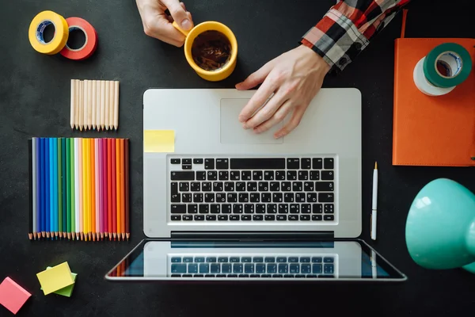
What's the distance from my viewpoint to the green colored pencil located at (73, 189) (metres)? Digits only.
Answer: 0.685
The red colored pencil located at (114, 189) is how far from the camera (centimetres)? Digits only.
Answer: 68.5
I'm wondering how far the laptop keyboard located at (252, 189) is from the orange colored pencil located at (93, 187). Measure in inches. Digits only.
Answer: 10.9
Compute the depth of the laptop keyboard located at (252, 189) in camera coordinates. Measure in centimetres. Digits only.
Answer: 66.7
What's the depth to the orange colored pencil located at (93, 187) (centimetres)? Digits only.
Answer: 68.4
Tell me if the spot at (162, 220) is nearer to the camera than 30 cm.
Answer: no
